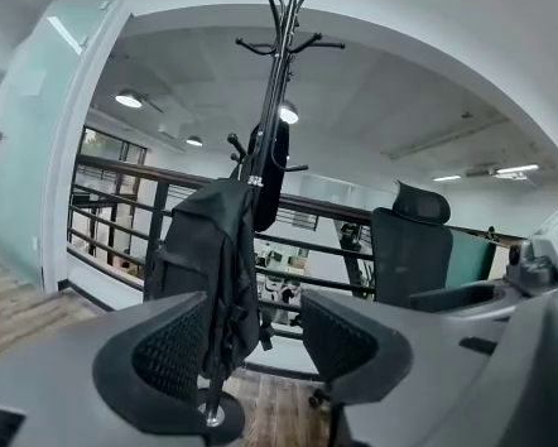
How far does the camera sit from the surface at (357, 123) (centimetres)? 428 centimetres, roughly.
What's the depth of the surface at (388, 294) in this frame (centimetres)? 70 centimetres.
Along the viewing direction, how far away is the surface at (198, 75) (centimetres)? That's 291 centimetres.
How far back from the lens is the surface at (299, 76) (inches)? 116 inches from the camera.
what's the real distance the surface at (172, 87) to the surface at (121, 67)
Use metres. ~1.22 metres
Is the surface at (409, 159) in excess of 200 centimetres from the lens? Yes.
